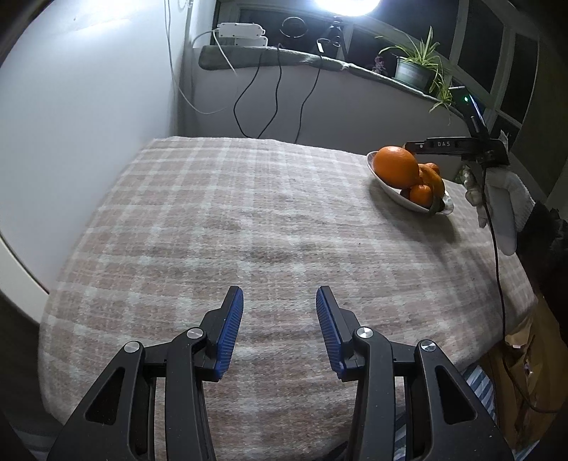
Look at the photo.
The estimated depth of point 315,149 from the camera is 40cm.
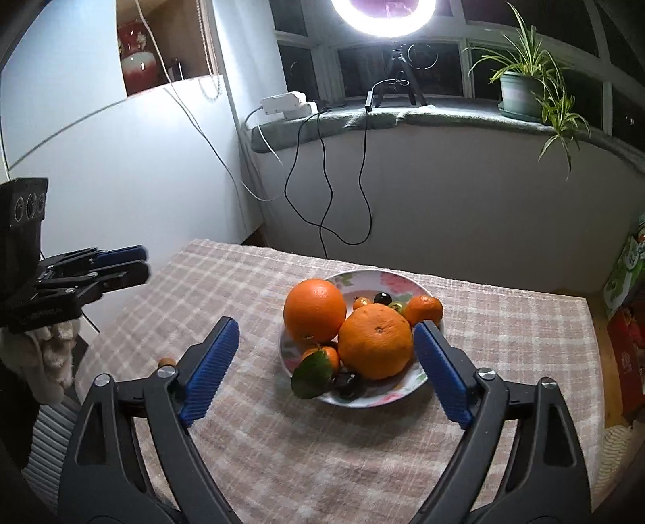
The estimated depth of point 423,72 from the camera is 92cm.
